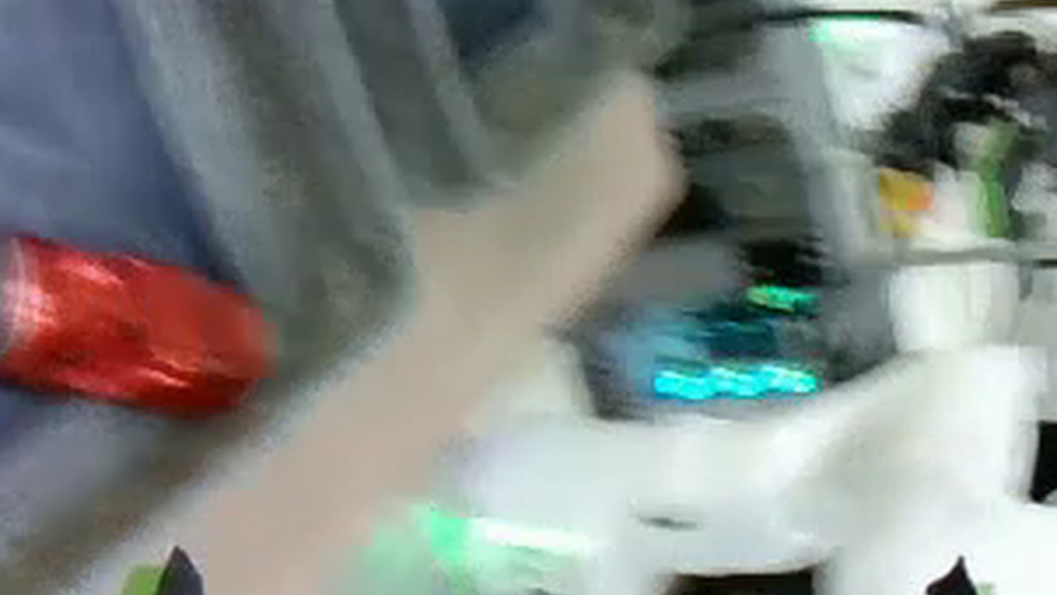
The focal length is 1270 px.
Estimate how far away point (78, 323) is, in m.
0.490
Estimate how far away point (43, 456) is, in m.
0.526
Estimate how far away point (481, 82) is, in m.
0.752
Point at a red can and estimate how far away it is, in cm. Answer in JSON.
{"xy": [47, 316], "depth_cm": 48.2}
